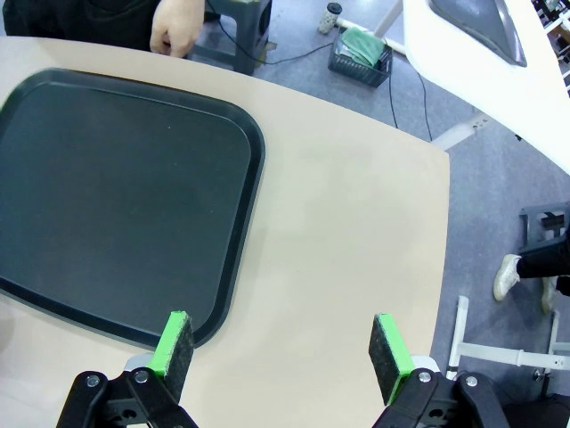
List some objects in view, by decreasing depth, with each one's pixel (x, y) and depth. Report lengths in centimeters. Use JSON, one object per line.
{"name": "gray plastic stool", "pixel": [538, 219], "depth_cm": 141.0}
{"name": "black plastic basket", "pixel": [374, 76], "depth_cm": 133.3}
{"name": "white shoe", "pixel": [549, 283], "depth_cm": 132.7}
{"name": "green cloth", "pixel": [366, 49], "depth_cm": 131.0}
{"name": "white shoe", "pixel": [507, 276], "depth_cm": 127.2}
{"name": "cylindrical container", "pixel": [332, 12], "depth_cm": 126.0}
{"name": "gray plastic stool", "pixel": [252, 18], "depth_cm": 94.8}
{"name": "white table", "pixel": [533, 101], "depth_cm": 51.0}
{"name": "white table", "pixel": [348, 225], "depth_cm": 35.5}
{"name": "black tray", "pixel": [125, 205], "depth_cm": 29.9}

